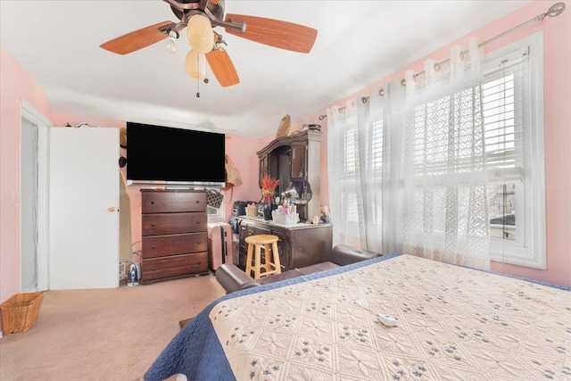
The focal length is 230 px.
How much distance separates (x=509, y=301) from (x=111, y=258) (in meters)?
3.69

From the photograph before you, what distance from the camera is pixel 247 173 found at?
430 cm

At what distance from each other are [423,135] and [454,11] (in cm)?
75

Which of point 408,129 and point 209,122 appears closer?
point 408,129

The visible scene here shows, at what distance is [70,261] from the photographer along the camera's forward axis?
2.80 m

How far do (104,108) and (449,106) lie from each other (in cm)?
380

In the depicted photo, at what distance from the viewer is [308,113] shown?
9.94 feet

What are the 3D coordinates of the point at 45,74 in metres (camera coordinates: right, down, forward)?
(-2.32, -1.12, 2.22)

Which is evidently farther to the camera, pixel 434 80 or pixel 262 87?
pixel 262 87

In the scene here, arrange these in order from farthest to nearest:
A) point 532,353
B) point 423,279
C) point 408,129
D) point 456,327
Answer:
point 408,129, point 423,279, point 456,327, point 532,353

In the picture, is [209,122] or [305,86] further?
[209,122]

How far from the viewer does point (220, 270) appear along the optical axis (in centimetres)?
167

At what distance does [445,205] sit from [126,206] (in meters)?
3.79

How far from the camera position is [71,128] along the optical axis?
285cm

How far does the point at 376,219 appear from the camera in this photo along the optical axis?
2098 mm

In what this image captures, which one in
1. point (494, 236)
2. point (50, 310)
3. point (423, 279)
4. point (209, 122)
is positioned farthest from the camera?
point (209, 122)

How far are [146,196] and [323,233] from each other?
2246 mm

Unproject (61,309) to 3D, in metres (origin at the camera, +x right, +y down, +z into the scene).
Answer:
(-2.21, 1.17, 2.27)

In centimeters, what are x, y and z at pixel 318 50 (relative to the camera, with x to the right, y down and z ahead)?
(27, -113, 186)

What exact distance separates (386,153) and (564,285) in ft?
4.14

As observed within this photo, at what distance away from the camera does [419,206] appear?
1741mm

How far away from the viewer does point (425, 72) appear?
5.60 feet

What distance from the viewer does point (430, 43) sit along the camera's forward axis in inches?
67.1
